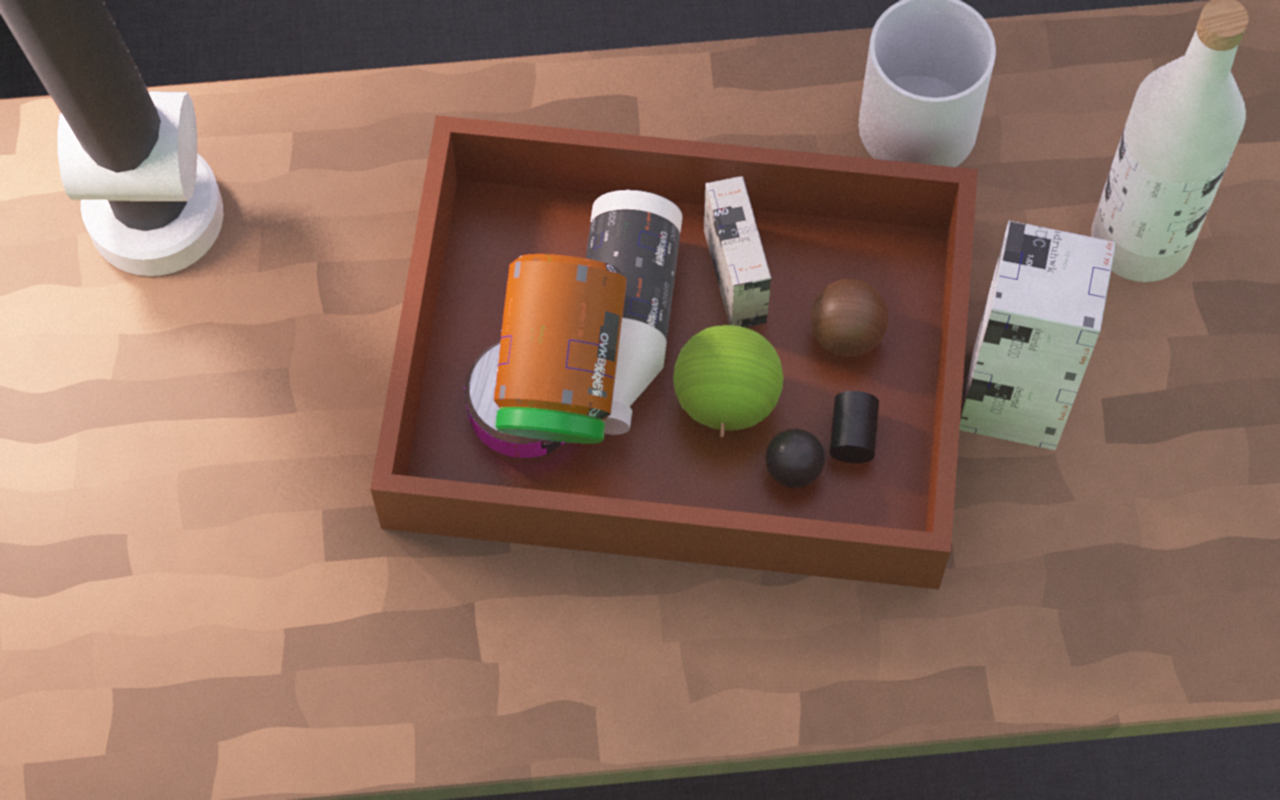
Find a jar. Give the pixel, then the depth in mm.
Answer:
(559,348), 1697 mm

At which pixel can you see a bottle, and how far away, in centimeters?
(1174, 151), 169.5 centimeters

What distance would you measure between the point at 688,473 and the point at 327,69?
1269 mm

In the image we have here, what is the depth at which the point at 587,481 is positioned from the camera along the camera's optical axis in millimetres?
1798

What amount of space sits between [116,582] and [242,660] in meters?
0.110

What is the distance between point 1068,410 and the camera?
5.722 ft

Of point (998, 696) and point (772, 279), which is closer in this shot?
point (998, 696)

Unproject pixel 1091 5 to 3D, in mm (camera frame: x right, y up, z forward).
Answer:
(534, 467, 2951)

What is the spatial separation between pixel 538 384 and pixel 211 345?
29.3 cm

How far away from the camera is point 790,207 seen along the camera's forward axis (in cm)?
187.8

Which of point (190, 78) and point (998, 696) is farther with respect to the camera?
point (190, 78)

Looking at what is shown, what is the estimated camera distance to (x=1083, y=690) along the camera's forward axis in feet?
5.690

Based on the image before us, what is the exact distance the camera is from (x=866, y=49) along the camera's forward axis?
1.950m

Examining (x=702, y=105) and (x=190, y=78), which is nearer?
(x=702, y=105)

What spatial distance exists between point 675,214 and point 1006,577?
1.169ft

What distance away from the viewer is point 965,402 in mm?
1771

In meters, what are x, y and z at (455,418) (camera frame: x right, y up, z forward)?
(-0.135, -0.013, 1.819)

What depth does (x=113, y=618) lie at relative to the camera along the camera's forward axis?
1.760 meters

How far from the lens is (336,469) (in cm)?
180.6
